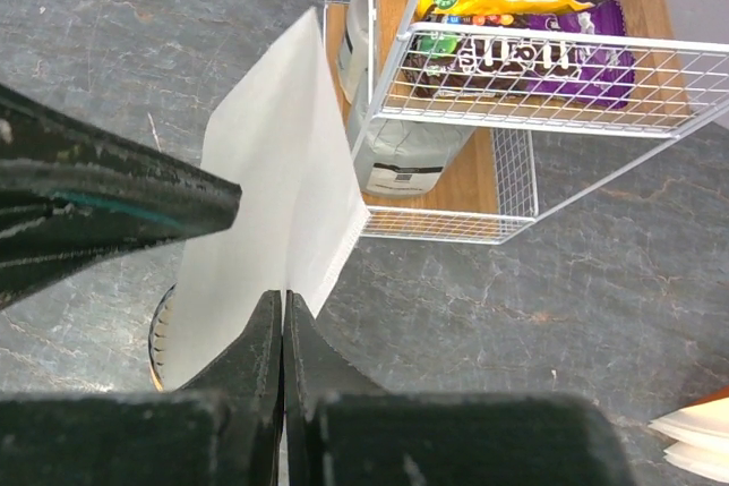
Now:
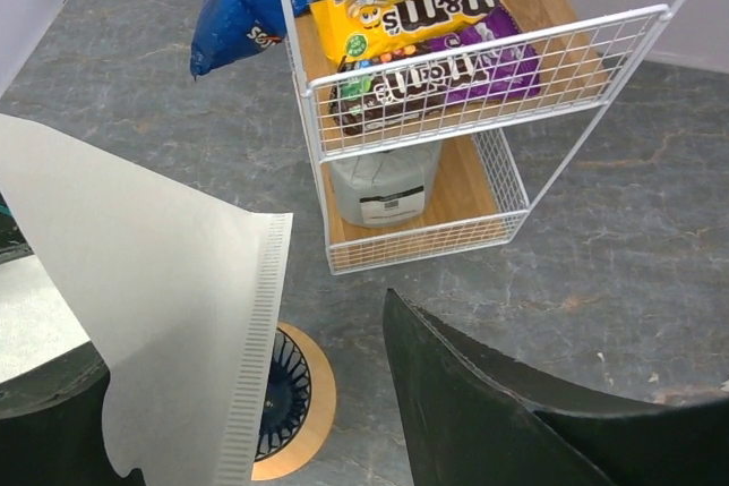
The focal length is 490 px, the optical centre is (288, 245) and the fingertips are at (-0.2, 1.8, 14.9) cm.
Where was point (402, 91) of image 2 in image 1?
[487, 63]
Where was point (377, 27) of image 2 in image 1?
out of view
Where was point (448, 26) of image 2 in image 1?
[551, 5]
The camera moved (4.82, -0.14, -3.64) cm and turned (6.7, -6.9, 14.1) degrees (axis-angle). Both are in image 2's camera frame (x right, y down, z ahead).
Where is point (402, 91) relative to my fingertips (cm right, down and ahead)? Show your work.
Match in image 1: (487, 63)
Lens distortion: small
Without the rotation = (487, 63) rotated by (-6.7, 6.9, -14.1) degrees = (504, 68)
Disparity in x = 504 - 402 = 102 px
Pixels from centre = 504 - 288 = 216 px
Depth = (focal length × move right - pixels from centre × move ahead) / disparity = (490 × 4.82 - 216 × (-3.64)) / 102 = (2361.8 - (-786.24)) / 102 = 3148.04 / 102 = 30.9 cm
Right of the camera = (x - centre x) × depth / focal length = (402 - 288) × 30.9 / 490 = 7.2 cm
Down from the camera = (y - centre y) × depth / focal length = (91 - 245) × 30.9 / 490 = -9.7 cm
From the fingertips = (right, down, depth) - fingertips = (7.2, -9.7, 30.9) - (-0.2, 1.8, 14.9) = (7.4, -11.5, 16.0) cm
Is that point where the fingertips would close? no
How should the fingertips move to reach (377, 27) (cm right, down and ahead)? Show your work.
Match in image 1: out of view, so can't triangulate
Estimated depth ≈ 32.7 cm
Right of the camera ≈ 6.0 cm
Down from the camera ≈ -14.7 cm
From the fingertips = (right, down, depth) - fingertips = (6.0, -14.7, 32.7) - (-0.2, 1.8, 14.9) = (6.2, -16.5, 17.8) cm
Is that point where the fingertips would close? no
